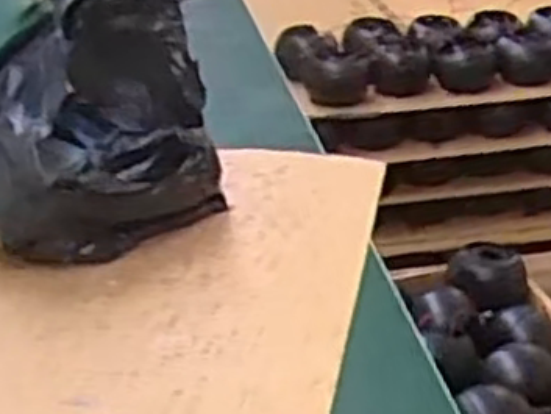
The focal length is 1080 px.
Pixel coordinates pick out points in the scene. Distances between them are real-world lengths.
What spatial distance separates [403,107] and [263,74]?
0.711 metres

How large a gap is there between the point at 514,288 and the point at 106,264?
2.935ft

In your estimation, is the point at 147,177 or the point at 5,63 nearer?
the point at 147,177

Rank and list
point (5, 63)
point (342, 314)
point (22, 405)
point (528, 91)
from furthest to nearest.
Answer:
point (528, 91) > point (5, 63) > point (342, 314) > point (22, 405)

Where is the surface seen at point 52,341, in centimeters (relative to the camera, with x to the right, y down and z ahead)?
(-16.5, 10.0, 83.4)

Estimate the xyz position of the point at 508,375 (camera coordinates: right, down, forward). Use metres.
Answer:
(0.321, 0.234, 1.474)

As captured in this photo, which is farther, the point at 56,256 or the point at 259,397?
the point at 56,256

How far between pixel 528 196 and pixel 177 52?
3.804 ft

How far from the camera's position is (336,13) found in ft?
8.529

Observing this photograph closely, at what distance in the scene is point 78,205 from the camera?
896 millimetres

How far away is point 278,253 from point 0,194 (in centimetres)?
23.3

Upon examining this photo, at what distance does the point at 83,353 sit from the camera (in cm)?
82.3

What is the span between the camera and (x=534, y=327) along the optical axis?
5.145ft

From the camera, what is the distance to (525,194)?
2.156m

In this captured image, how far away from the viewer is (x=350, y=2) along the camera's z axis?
8.413ft

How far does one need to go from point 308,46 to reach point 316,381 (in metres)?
1.272

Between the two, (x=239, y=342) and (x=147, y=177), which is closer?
(x=239, y=342)

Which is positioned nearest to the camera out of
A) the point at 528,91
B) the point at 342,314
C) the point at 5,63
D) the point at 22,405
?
the point at 22,405

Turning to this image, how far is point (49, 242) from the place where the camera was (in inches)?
35.70

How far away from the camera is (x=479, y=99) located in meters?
2.036

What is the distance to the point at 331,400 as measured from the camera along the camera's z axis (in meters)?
0.769

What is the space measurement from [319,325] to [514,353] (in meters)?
0.713

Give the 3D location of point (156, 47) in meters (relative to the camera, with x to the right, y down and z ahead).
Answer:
(-0.126, -0.171, 1.181)
